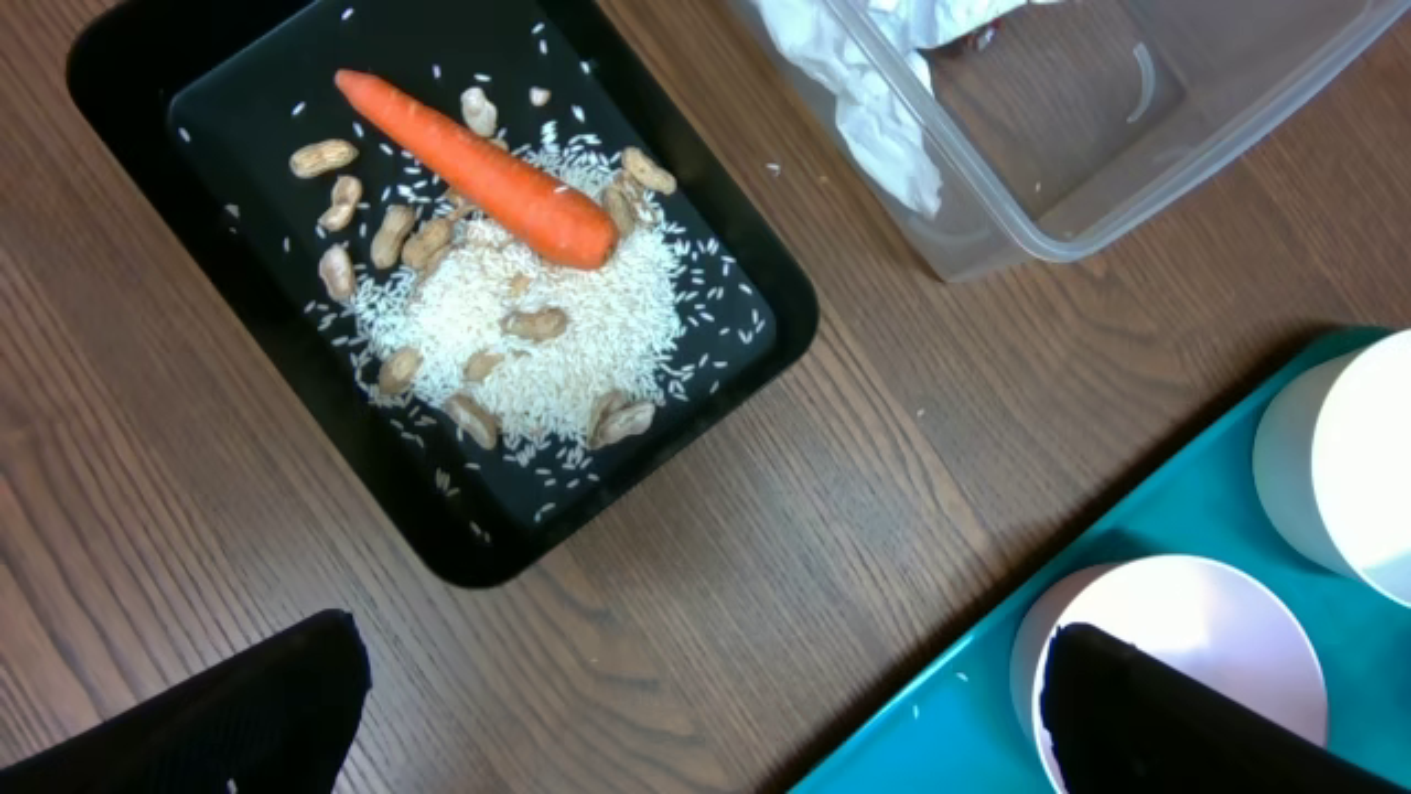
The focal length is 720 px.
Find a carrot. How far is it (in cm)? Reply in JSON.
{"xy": [552, 217], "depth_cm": 28.7}
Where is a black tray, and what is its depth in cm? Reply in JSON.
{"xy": [148, 51], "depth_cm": 29.4}
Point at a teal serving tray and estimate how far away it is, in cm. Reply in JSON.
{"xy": [942, 742], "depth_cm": 31.8}
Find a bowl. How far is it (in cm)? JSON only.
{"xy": [1178, 605], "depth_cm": 30.6}
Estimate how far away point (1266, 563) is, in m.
0.33
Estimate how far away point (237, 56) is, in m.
0.31
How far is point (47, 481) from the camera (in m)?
0.30
